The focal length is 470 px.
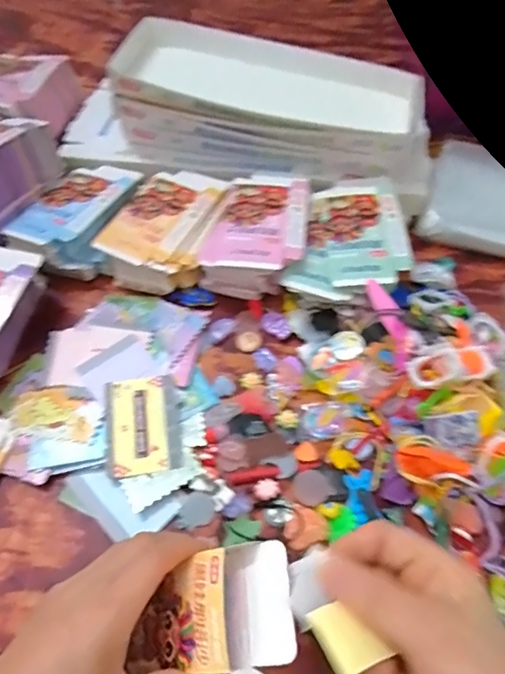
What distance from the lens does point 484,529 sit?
0.369 m

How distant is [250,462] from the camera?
40.1 cm

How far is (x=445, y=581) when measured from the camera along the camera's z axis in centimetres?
22.8

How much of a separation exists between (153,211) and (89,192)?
3.11 inches

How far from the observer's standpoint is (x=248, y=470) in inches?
15.67

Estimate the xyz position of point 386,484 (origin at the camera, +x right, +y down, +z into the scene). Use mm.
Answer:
(110, 121, 381)

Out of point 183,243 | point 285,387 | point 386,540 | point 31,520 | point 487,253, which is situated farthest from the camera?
point 487,253

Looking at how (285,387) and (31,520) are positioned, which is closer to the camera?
(31,520)

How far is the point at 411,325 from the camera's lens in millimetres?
429

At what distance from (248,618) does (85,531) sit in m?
0.161

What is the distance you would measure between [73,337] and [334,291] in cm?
26.2

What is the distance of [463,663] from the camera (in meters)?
0.194

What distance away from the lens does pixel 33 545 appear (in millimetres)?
365

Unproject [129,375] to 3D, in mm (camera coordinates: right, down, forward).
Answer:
(-115, 36, 437)

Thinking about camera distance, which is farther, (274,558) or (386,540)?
(274,558)

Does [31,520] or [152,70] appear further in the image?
[152,70]

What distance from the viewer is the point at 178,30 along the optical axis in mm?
566

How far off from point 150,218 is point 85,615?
1.233 feet

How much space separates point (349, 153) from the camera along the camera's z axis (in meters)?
0.513

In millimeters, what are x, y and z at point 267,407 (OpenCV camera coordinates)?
(14, 65, 428)

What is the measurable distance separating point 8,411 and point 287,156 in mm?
407

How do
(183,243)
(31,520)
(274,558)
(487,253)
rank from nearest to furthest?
(274,558)
(31,520)
(183,243)
(487,253)

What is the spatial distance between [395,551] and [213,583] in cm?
11.2
